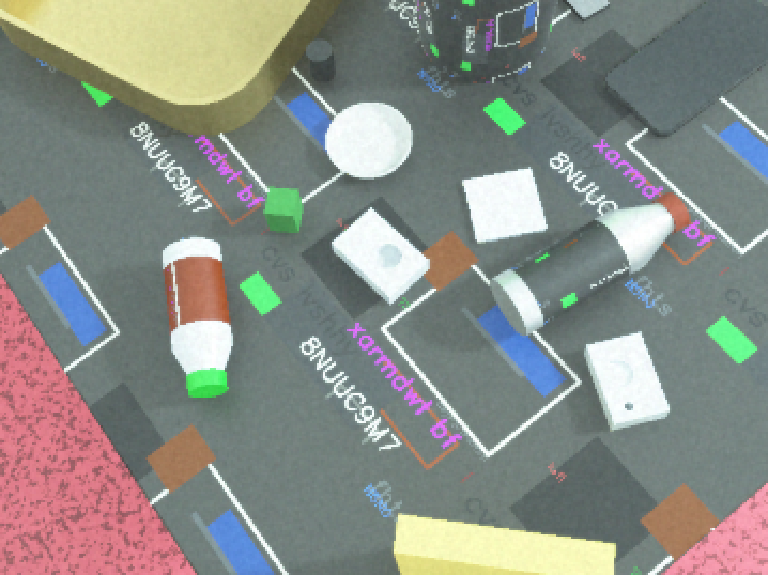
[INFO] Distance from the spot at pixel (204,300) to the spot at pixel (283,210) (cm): 10
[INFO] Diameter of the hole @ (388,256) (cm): 2
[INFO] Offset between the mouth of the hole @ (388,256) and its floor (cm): 1
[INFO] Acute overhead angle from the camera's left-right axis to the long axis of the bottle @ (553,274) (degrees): 31
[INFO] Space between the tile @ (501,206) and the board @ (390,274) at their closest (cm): 4
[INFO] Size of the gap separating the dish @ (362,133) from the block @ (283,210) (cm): 4
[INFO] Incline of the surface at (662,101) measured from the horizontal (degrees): 0
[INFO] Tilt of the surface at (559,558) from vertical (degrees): 90
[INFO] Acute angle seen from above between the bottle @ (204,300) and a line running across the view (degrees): 79
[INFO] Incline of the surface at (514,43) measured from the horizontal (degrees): 87
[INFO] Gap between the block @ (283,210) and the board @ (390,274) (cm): 3
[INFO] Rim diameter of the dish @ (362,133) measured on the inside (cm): 7
